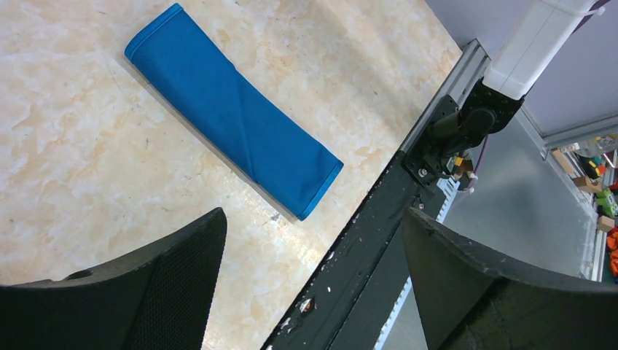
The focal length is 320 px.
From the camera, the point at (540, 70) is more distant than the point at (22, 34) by 8.3 cm.
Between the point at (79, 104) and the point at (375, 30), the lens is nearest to the point at (79, 104).
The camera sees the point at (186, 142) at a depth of 33.5 cm.
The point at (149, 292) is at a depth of 8.0 cm.
